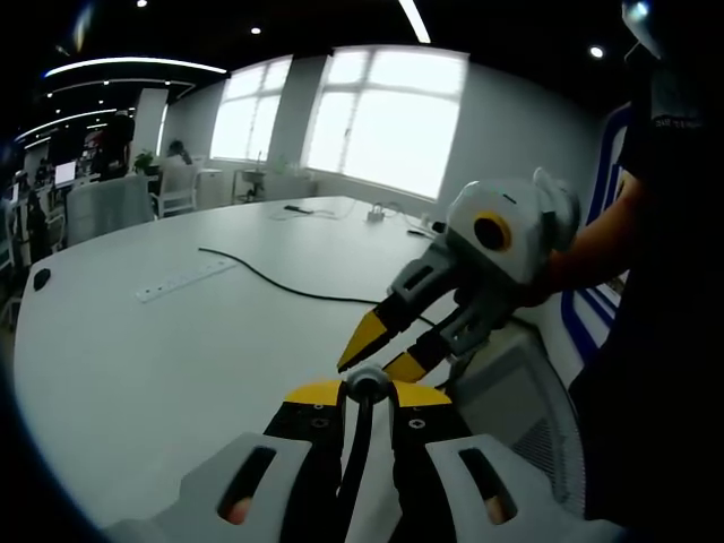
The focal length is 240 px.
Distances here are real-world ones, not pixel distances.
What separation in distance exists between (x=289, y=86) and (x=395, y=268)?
139.92 inches

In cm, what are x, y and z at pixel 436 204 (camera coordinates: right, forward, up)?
(73.0, 235.1, 73.4)

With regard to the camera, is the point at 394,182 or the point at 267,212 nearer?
the point at 267,212

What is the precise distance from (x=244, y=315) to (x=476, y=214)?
17.21 inches

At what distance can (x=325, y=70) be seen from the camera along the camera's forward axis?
237.0 cm

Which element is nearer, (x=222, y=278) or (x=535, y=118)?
(x=222, y=278)

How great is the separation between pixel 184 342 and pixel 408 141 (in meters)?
2.661

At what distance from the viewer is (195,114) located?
3679 mm

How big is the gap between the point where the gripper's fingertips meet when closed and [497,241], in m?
0.111

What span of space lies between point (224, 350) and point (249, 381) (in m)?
0.078

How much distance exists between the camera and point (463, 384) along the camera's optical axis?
1.143ft

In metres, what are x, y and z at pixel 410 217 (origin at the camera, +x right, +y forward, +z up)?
(0.372, 1.962, 0.479)

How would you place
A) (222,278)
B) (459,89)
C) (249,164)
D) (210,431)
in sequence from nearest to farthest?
(210,431) → (222,278) → (459,89) → (249,164)

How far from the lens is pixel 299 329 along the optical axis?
43.2cm

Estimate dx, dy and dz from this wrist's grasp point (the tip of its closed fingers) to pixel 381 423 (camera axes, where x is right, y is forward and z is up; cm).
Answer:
(1.8, 17.1, -14.8)

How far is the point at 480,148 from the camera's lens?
197.2 cm

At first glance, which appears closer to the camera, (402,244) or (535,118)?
(402,244)

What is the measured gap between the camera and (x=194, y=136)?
150.55 inches

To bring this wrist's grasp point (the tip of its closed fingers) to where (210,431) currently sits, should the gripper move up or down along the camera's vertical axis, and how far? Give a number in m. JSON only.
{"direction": "down", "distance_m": 0.135}

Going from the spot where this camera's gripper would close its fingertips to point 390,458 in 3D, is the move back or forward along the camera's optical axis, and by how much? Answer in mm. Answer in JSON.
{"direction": "forward", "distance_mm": 121}

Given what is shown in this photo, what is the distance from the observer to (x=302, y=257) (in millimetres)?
737

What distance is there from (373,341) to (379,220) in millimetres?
1439

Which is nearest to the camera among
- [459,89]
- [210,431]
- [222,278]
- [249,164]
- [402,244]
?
[210,431]

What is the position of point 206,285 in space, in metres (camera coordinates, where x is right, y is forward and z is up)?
(-0.372, 0.470, -0.026)

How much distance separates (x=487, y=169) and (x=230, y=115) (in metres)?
4.519

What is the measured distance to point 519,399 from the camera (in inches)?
9.40

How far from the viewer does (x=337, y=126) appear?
261.0 centimetres
